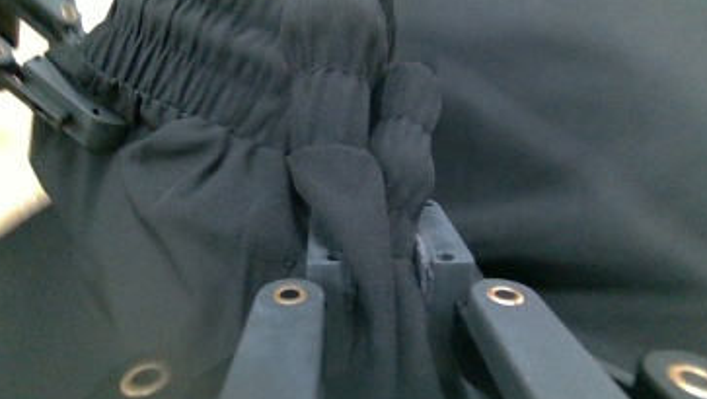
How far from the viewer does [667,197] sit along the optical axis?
172mm

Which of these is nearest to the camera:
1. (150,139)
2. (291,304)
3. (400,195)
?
(291,304)

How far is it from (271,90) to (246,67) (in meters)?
0.014

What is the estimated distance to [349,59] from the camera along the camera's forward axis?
0.096 metres

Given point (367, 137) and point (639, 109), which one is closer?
point (367, 137)

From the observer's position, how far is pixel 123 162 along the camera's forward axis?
16.3 cm

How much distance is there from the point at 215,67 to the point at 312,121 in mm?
89

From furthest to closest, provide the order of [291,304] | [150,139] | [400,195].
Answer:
[150,139], [400,195], [291,304]

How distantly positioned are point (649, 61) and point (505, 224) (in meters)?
0.093

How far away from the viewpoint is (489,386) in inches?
2.69

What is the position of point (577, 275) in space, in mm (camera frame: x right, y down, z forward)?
(87, 30, 168)

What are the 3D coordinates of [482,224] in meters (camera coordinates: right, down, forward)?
(0.053, 0.010, 0.176)

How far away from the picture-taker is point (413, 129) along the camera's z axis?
10.4cm

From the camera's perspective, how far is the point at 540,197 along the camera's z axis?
0.175 metres

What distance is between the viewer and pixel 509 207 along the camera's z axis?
17.7 centimetres

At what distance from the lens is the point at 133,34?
0.561 ft

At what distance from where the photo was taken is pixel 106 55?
0.570ft

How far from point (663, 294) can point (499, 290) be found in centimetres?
13.0

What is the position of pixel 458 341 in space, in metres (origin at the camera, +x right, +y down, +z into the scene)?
(0.020, 0.027, 0.080)

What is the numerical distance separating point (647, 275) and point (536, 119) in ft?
0.243

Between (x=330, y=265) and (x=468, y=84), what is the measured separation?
0.454ft
